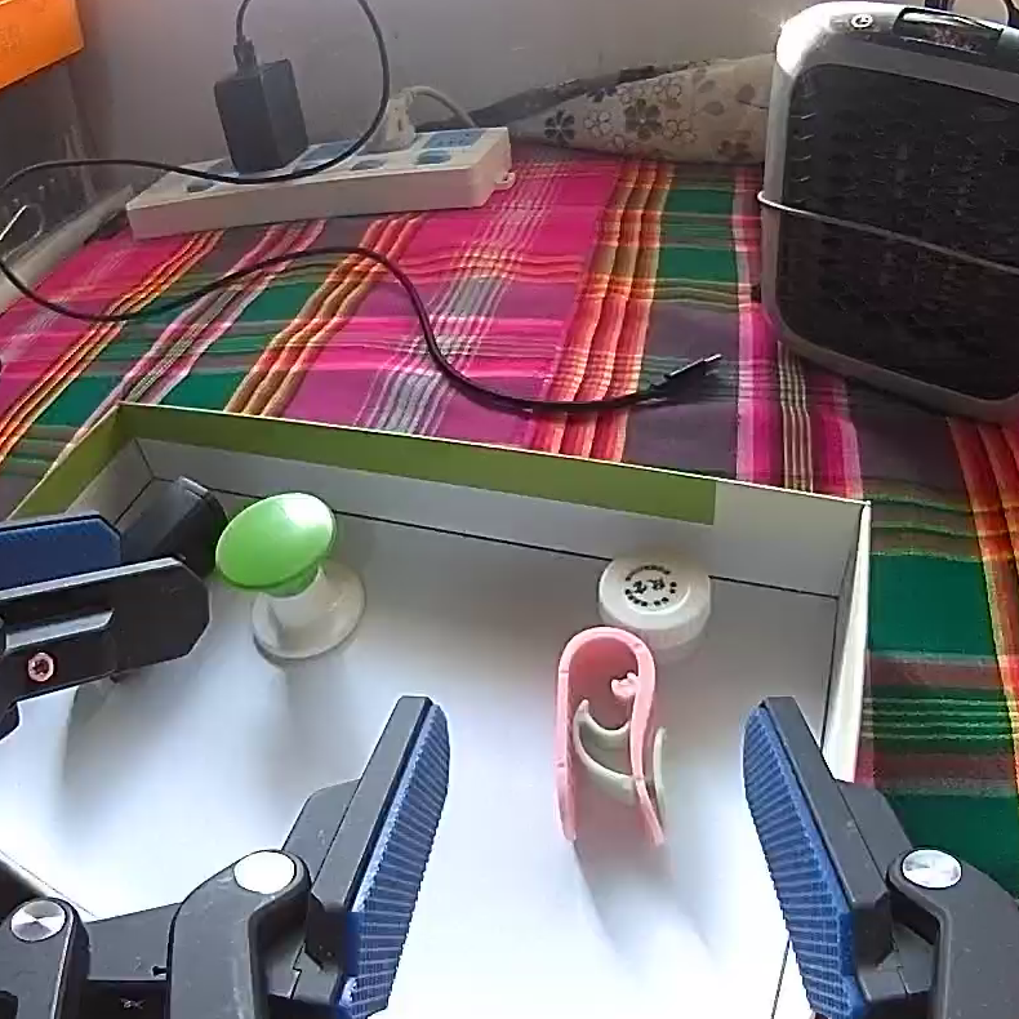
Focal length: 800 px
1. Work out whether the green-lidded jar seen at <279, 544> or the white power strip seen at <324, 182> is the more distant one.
white power strip
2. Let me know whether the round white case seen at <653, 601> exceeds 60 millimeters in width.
No.
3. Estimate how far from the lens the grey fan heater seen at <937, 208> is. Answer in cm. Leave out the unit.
21.2
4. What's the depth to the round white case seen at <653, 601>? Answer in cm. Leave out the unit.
18.4
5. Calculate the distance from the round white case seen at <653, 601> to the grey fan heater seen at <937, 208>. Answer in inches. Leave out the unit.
5.8
